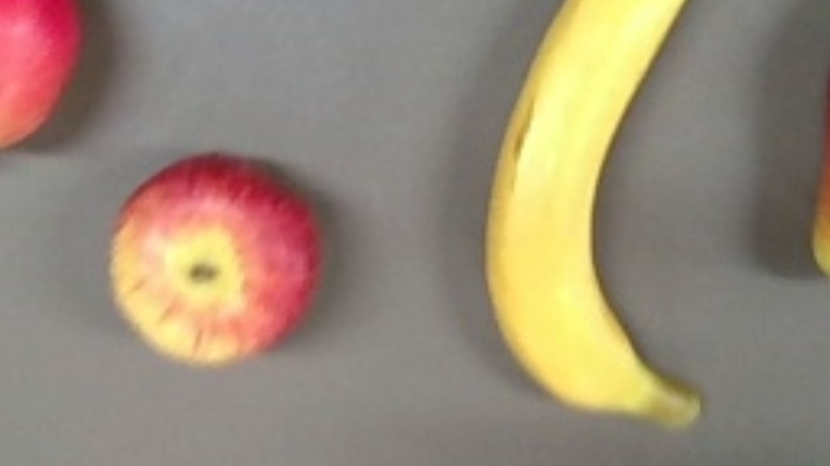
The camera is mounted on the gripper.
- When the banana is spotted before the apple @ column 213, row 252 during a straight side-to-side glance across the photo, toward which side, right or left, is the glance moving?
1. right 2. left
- 2
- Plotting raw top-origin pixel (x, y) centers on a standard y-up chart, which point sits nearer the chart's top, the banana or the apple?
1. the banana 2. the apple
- 1
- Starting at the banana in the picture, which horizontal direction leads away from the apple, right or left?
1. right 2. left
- 1
